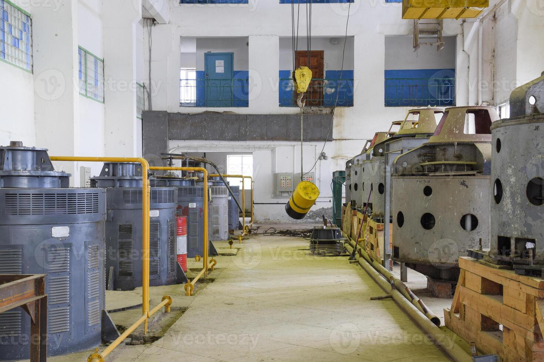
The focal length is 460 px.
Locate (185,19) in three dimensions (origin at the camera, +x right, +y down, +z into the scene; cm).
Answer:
(-313, -589, 1680)

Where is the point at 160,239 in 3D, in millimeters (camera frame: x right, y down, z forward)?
(-1455, 767, 6035)

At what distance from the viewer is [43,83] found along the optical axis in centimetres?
829

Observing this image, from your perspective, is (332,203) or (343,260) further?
(332,203)

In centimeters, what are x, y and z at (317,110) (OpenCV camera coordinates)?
(166, -256, 1677)

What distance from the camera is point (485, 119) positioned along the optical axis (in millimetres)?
5844

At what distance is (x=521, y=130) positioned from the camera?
9.82 feet

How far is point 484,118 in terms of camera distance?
5.84m

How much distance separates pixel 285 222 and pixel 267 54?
6158 millimetres

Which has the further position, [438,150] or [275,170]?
[275,170]

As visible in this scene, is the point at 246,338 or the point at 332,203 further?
the point at 332,203

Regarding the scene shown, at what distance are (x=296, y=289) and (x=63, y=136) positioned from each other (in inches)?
200

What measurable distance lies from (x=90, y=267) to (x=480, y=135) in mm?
4426

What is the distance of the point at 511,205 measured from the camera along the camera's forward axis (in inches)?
121

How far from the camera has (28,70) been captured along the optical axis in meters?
8.16

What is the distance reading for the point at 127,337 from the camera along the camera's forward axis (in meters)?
4.18

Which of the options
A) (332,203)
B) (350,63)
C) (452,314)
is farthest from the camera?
(350,63)

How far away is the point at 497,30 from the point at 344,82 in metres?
5.40

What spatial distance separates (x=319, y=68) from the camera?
59.3 ft

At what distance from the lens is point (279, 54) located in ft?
61.2

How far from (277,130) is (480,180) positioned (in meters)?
11.9

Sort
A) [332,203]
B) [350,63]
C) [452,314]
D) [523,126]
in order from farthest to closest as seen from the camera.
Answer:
[350,63] > [332,203] > [452,314] > [523,126]

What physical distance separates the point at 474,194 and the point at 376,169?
109 inches
